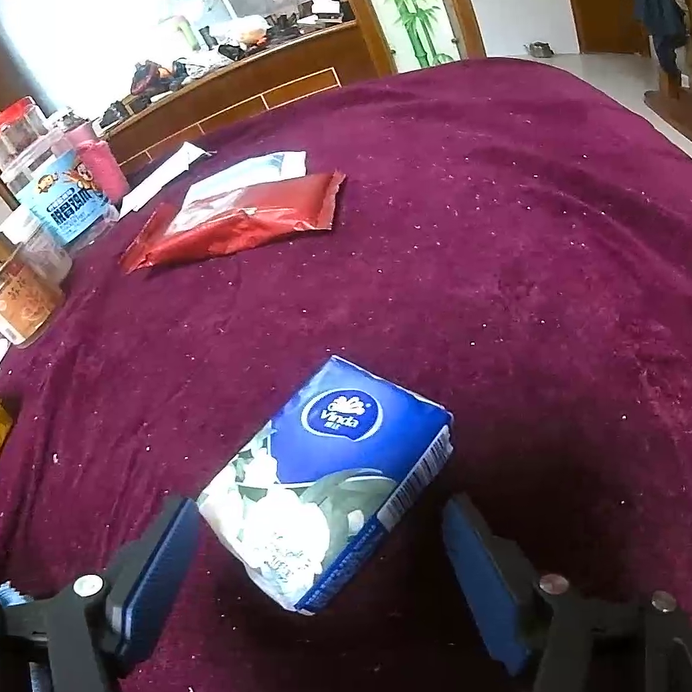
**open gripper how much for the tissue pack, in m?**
0.071 m

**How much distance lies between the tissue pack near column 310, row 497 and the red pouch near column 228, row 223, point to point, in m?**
0.216 m

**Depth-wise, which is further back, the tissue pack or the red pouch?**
The red pouch

